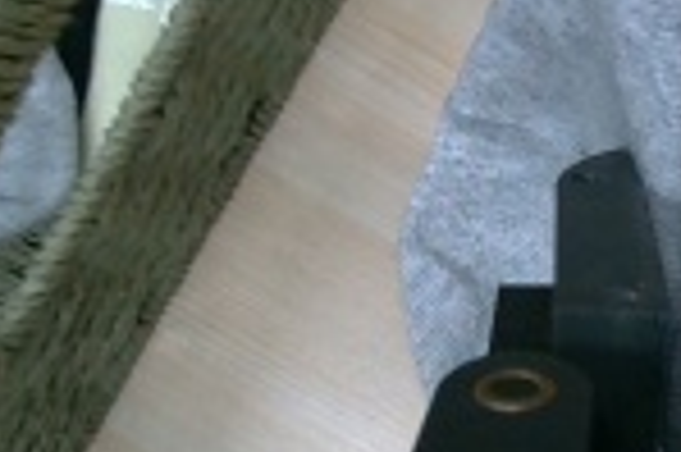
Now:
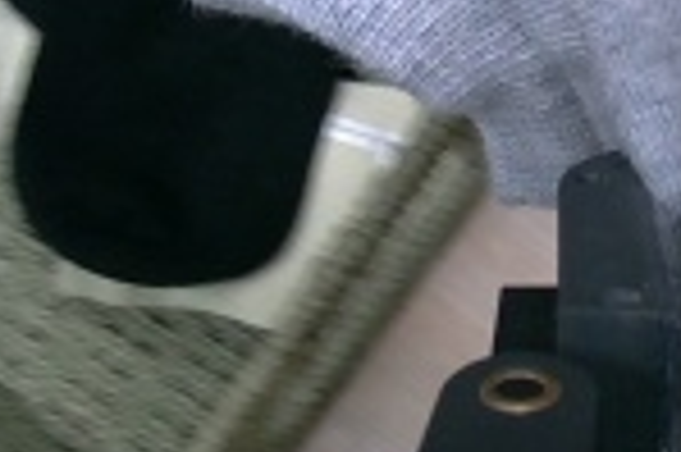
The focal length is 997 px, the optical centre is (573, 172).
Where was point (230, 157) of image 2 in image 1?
out of view
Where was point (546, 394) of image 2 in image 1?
on the gripper
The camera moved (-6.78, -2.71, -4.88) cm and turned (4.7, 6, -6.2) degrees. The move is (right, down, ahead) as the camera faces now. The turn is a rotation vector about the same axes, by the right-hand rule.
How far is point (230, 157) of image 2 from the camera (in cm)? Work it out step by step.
In image 1: out of view, so can't triangulate
Depth: about 27.7 cm
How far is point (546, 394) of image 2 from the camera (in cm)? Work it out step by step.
In image 1: it moves with the camera, so can't triangulate
Depth: about 7.2 cm
